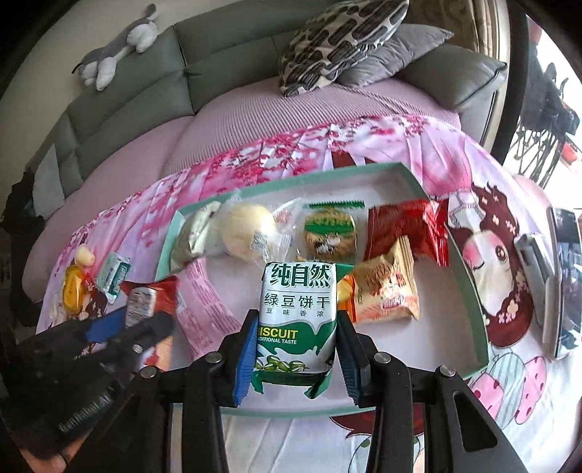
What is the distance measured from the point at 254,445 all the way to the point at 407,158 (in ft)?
1.243

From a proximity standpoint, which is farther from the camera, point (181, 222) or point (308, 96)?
point (308, 96)

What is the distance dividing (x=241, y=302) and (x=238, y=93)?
2.416 feet

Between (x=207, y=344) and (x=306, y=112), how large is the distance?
0.446 metres

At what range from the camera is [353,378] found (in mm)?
73

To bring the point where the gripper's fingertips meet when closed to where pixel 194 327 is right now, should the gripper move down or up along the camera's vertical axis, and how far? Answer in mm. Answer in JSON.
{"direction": "down", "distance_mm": 20}

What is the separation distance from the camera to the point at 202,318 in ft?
0.541

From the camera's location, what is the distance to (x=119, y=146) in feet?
2.317

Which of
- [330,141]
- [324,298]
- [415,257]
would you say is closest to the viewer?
[324,298]

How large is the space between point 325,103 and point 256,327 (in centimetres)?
47.9

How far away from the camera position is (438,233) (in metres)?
0.152

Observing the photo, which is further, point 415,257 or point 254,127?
point 254,127

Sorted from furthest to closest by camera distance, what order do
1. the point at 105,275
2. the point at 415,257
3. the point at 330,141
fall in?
the point at 330,141 → the point at 105,275 → the point at 415,257

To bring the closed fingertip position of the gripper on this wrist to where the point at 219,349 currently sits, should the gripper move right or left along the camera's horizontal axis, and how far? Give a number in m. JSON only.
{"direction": "left", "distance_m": 0.032}

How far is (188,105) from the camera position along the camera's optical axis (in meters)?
0.727

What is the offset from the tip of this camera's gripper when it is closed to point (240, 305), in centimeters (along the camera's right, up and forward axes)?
(-5.2, -1.0, 7.4)

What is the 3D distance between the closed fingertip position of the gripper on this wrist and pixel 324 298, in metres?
0.027

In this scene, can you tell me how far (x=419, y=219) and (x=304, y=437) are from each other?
19.4 centimetres

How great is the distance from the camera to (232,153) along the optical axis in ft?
1.184

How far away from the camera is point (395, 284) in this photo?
0.470 ft

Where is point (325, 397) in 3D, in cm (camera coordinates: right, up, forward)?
(2.3, -10.8, 14.7)

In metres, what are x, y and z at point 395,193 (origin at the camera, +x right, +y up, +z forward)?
(0.116, 0.073, 0.234)

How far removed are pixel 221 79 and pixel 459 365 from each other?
1.047 m

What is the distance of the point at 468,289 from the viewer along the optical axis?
140 millimetres

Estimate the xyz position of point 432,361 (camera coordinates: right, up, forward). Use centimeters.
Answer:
(10.9, -8.3, 13.9)

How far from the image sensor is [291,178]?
24.4 cm

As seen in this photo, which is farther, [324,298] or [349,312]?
[349,312]
